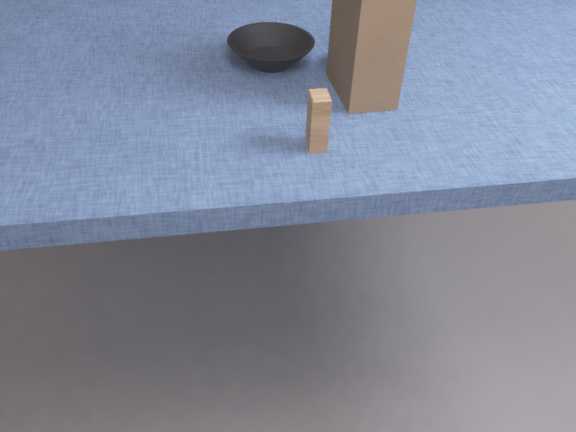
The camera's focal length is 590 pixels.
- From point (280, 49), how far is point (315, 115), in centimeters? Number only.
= 19.9
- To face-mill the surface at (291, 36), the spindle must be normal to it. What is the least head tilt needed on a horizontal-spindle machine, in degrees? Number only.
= 42
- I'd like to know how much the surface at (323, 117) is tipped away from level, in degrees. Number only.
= 90
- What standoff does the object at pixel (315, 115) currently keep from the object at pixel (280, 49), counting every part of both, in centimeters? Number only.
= 10.9
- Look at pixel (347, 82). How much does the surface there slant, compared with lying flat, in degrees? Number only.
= 89
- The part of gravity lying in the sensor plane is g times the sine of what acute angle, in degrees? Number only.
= 48
